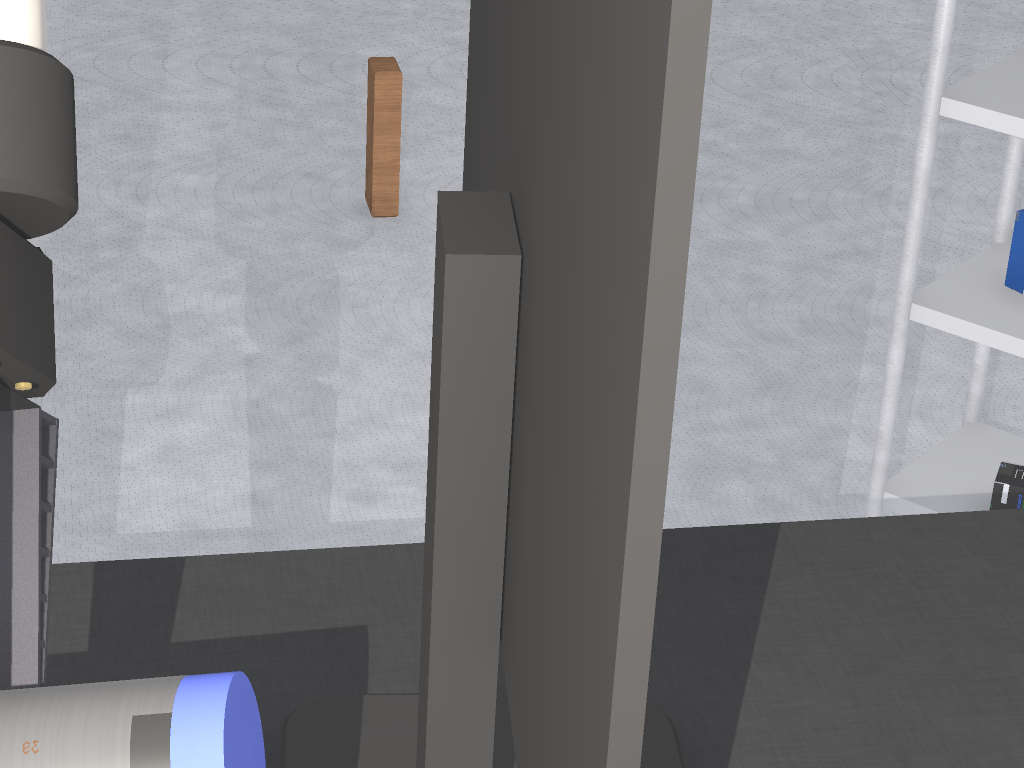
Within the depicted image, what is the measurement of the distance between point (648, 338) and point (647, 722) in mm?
514

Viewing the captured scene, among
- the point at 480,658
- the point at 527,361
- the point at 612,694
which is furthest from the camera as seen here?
the point at 480,658

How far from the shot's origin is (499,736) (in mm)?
943

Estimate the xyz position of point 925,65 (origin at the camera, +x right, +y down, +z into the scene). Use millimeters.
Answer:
(840, -647, 4493)

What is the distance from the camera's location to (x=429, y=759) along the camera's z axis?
0.817 m

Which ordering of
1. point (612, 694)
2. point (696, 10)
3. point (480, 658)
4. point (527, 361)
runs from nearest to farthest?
point (696, 10), point (612, 694), point (527, 361), point (480, 658)

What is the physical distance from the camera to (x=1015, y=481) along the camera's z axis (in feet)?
6.633

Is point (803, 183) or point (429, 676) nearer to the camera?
point (429, 676)

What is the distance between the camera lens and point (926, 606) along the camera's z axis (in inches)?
42.21

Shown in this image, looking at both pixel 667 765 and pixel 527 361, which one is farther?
pixel 667 765

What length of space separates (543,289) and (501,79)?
0.180 m

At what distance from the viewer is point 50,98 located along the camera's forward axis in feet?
2.173

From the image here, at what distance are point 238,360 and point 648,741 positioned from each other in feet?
7.408

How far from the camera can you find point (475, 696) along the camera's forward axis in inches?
31.73

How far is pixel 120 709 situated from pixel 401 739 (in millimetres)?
333

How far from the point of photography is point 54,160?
25.95 inches

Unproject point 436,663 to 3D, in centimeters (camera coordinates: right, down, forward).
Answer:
(-2.7, 10.1, 79.8)

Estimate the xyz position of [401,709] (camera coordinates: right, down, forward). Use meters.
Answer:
(-0.048, 0.141, 0.957)

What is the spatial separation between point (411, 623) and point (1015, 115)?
1009 millimetres

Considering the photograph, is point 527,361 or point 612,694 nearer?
point 612,694

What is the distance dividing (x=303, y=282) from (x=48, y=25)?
1331 mm

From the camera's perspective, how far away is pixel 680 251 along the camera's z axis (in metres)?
0.460

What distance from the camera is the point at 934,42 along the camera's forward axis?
1.873m
